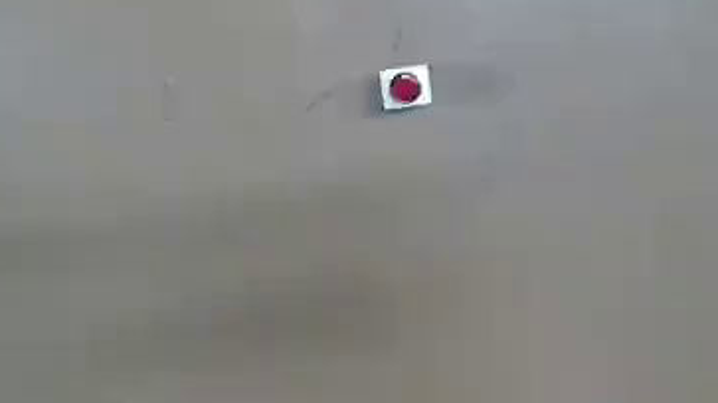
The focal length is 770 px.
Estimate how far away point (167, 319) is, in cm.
65.5
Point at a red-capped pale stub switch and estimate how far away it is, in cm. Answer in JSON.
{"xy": [404, 85], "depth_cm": 57.1}
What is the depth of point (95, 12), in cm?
62.8
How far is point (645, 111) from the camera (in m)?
0.627
